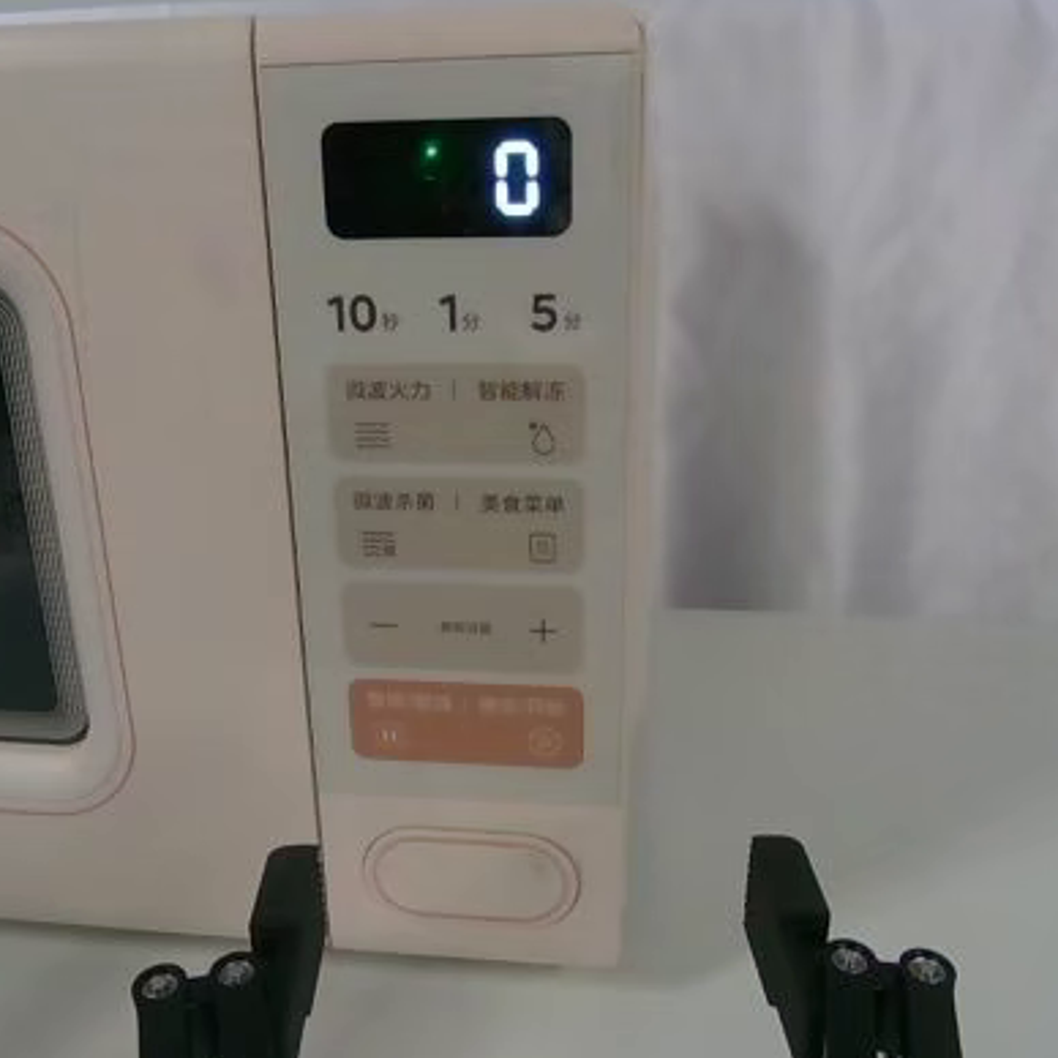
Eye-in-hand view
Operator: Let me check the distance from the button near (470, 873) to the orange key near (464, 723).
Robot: About 46 millimeters apart.
